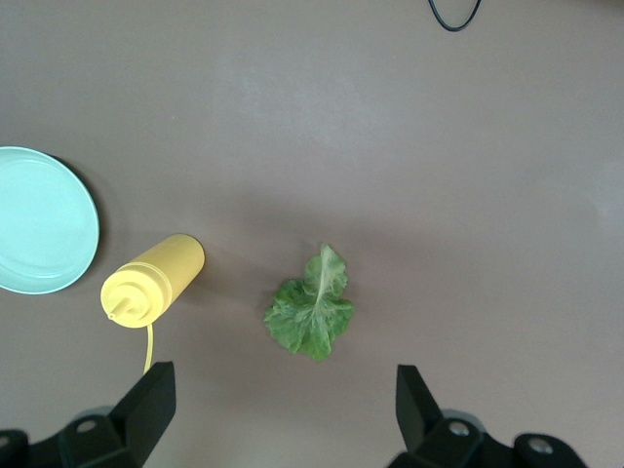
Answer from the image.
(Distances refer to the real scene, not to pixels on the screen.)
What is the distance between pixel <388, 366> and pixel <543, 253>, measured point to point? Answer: roughly 27.4 centimeters
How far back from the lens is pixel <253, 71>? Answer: roughly 47.7 centimeters
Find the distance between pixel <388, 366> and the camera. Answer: roughly 56.5 centimeters
